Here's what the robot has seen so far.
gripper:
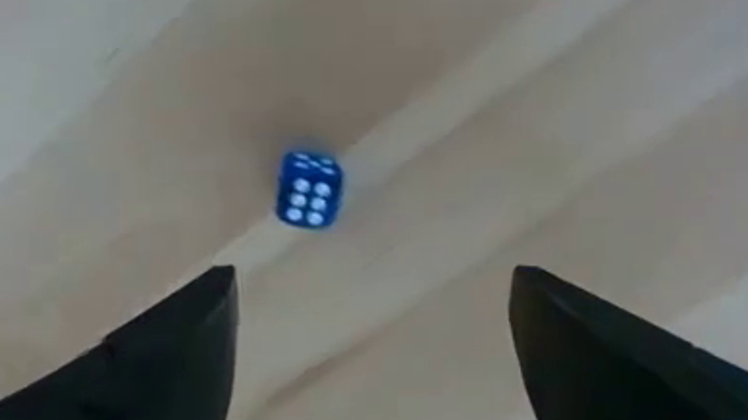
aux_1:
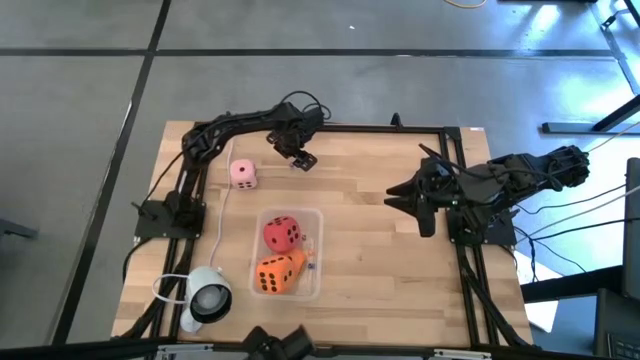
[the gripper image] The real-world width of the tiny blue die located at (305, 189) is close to 14 millimetres.
